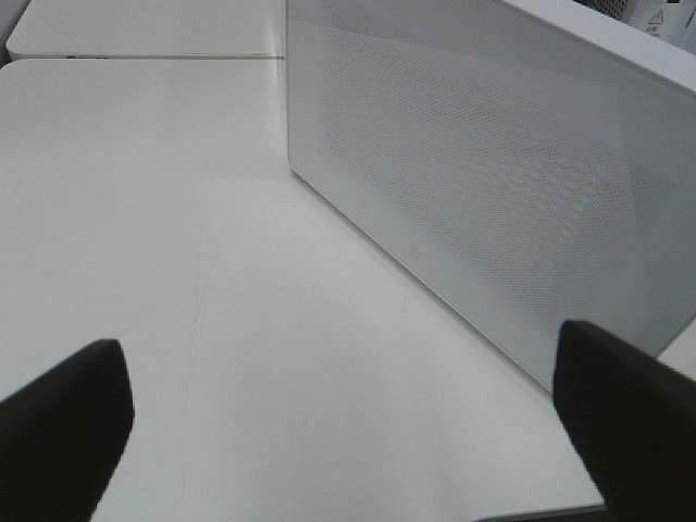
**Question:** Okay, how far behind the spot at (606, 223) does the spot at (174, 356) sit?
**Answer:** 4.4 inches

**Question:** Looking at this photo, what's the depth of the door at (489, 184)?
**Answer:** 13.8 inches

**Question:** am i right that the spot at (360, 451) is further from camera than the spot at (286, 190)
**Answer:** No

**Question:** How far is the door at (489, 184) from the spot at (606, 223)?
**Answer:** 3.0 inches

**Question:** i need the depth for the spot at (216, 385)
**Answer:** 15.6 inches

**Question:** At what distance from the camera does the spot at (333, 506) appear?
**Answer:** 13.5 inches

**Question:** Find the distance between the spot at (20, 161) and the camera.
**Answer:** 21.6 inches

